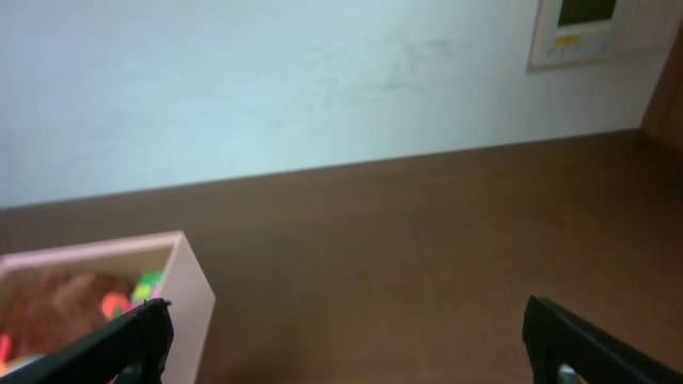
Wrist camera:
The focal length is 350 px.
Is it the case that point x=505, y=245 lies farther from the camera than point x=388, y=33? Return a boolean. false
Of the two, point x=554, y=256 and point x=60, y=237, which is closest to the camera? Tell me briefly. Point x=554, y=256 is in front.
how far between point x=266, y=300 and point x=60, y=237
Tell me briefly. I get 389 mm.
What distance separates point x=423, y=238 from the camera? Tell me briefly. The camera is 449 mm from point x=423, y=238.
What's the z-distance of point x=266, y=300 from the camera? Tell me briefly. Roughly 393 mm from the viewpoint.
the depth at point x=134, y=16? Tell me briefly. It's roughly 499 mm from the lens.
